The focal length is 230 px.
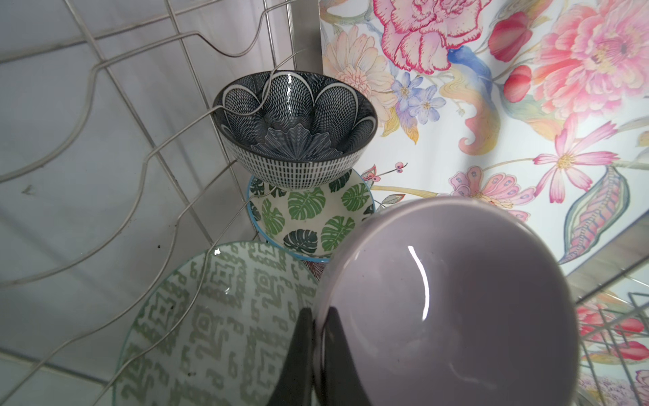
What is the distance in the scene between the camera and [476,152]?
1.093ft

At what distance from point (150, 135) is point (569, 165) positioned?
46.9 cm

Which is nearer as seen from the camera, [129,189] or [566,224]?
[129,189]

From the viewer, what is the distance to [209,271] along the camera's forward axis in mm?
169

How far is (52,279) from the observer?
119 millimetres

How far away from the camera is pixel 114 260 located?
5.68 inches

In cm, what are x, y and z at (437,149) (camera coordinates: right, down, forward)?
(19.0, -6.3, 35.2)

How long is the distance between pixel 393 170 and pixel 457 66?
0.164 metres

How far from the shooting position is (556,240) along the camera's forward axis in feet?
1.143

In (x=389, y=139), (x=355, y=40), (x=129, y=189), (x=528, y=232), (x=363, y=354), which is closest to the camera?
(x=528, y=232)

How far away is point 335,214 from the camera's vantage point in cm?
24.6

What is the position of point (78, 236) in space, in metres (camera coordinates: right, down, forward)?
(-0.132, 0.023, 0.126)

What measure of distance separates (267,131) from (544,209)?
1.350 ft

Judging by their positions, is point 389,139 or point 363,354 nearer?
point 363,354

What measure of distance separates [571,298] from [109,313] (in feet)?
0.827

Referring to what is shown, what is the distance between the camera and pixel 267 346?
0.547ft

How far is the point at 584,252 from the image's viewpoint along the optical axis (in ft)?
1.121

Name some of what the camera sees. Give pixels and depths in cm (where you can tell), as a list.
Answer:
- dark flower bowl (298, 119): 20.2 cm
- lilac bowl (456, 298)
- leaf-print bowl (308, 217): 24.3 cm
